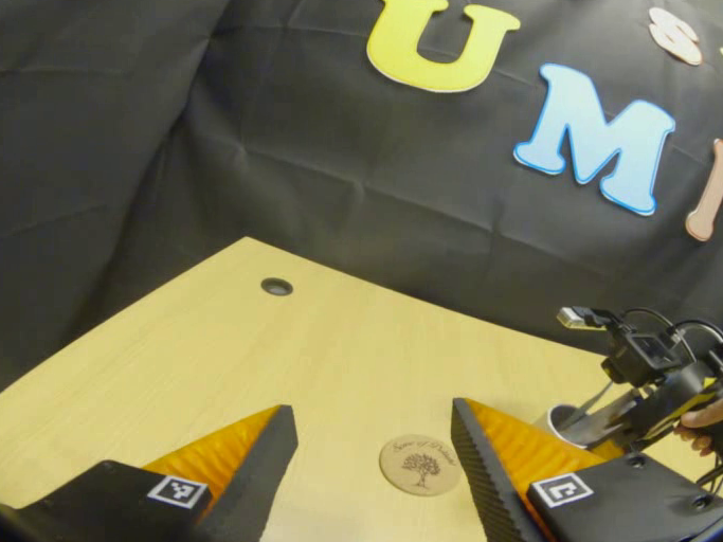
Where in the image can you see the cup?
(565, 412)

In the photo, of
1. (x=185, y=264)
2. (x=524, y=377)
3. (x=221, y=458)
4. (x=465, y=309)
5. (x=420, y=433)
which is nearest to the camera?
(x=221, y=458)

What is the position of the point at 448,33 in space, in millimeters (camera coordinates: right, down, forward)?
(225, -720, 660)

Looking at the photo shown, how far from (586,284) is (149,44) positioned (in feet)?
4.491

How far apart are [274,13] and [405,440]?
3.922 feet

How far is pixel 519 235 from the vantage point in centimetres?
75.8

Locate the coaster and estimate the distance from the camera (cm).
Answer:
(420, 465), 31.4 cm

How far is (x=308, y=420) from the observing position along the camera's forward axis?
350 millimetres

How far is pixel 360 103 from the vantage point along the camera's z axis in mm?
746

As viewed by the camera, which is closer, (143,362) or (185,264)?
(143,362)

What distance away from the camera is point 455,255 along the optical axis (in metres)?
0.809

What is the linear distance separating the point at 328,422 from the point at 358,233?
0.577 metres

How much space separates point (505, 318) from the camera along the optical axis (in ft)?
2.698

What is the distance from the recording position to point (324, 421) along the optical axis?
0.356 meters

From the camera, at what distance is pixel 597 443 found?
0.797ft

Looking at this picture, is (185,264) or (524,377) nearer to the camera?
(524,377)

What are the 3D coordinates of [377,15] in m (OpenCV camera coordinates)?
(0.032, -0.798, 0.668)

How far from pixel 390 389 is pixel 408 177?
1.849 ft

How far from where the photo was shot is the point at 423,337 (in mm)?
610
